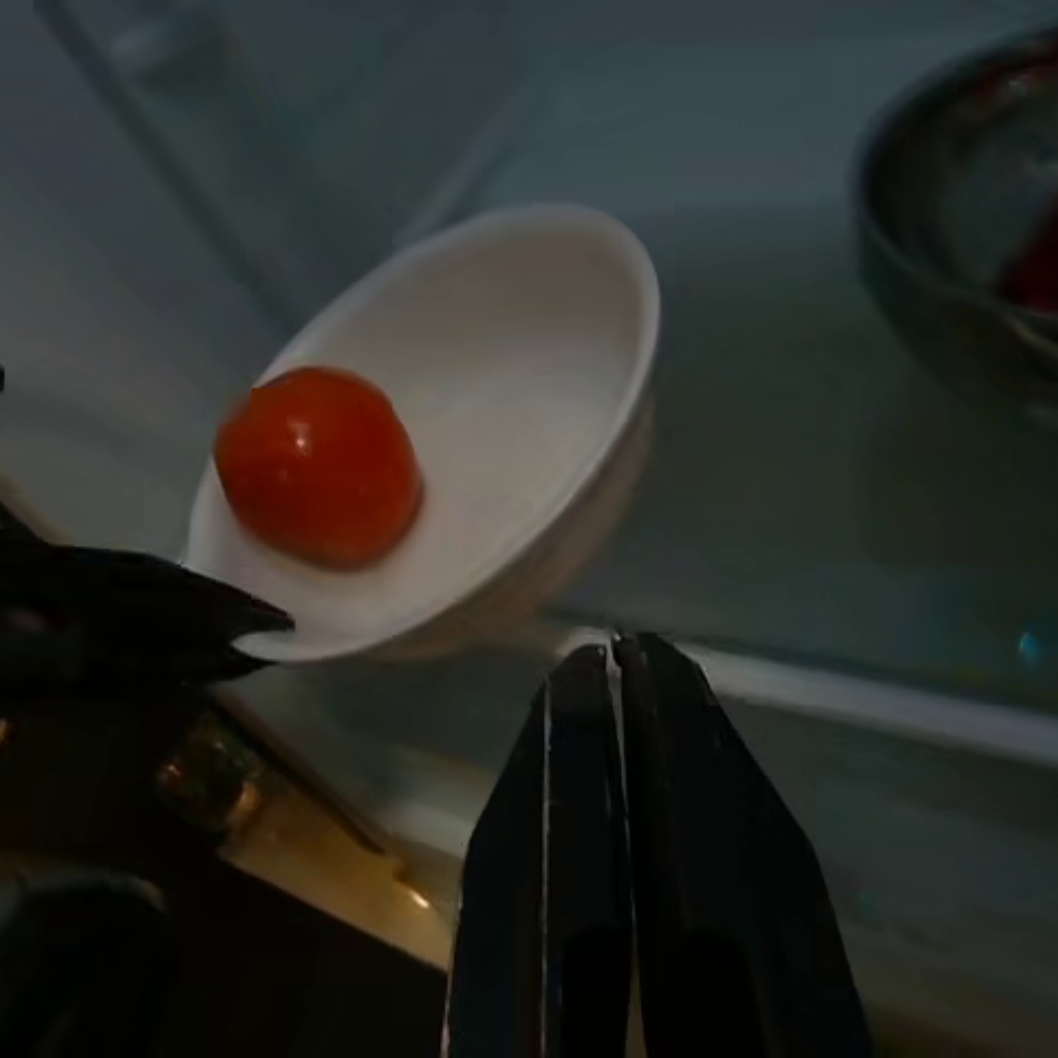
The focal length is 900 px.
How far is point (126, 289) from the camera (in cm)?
33.3
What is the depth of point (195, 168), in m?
0.350
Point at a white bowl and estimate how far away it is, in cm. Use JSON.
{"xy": [505, 331], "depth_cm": 28.4}
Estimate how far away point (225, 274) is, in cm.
36.6
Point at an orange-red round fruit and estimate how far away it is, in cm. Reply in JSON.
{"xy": [316, 457], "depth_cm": 24.3}
